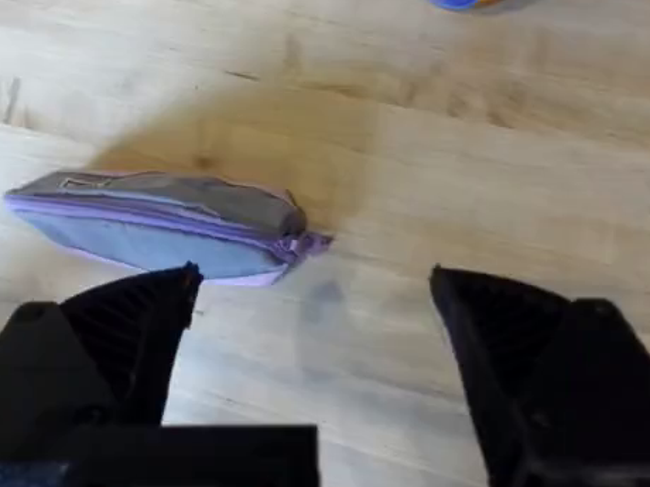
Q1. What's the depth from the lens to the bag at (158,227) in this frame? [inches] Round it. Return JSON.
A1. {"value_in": 14}

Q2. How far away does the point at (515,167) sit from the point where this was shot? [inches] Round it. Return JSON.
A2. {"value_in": 17}

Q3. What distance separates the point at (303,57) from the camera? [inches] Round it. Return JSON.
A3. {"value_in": 18}

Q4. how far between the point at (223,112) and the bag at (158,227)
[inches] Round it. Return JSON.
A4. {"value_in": 6}

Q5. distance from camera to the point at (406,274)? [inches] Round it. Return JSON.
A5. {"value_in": 17}

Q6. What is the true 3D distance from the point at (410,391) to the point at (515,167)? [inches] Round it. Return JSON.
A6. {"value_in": 8}

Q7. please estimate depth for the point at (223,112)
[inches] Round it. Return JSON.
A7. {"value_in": 18}

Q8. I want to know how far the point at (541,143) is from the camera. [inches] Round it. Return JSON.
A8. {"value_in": 17}

